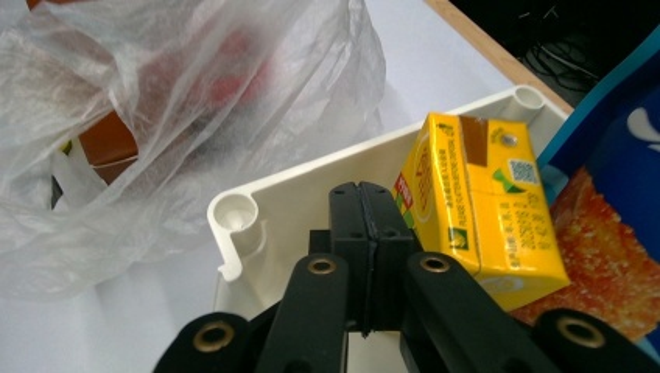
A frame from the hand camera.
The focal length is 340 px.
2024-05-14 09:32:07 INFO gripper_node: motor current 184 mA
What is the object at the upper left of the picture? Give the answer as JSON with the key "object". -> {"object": "translucent plastic bag"}
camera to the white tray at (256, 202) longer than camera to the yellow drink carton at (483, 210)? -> Yep.
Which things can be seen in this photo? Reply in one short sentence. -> A yellow carton, a white plastic bin, a blue snack bag, a translucent plastic bag and a black gripper are in view.
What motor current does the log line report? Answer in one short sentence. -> The log line reports a motor current of 184 mA.
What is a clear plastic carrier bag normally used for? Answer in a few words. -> Carrying or holding items
